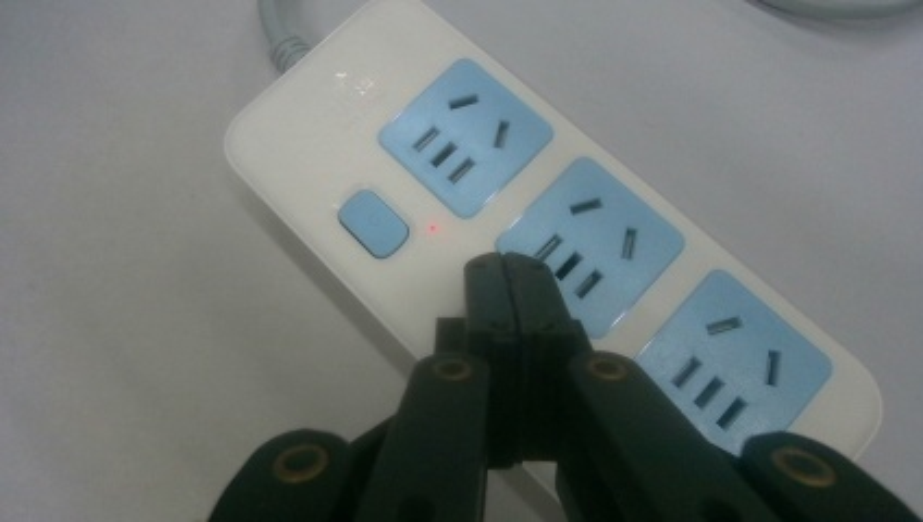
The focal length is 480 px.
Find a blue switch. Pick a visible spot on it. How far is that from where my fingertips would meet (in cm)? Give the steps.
Where the fingertips would meet: pixel (498, 288), depth: about 11.2 cm
Blue switch: pixel (373, 225), depth: about 11.8 cm
Forward = object depth - fingertip depth = 11.8 - 11.2 = 0.6 cm
Right of the fingertips: about -3.0 cm
Down from the fingertips: about -1.5 cm
Distance = sqrt(forward^2 + right^2 + down^2) = sqrt(0.6^2 + (-3.0)^2 + (-1.5)^2) = 3.4 cm
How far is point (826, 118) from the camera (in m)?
0.15
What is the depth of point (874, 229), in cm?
14.4
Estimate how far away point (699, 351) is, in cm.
10.7
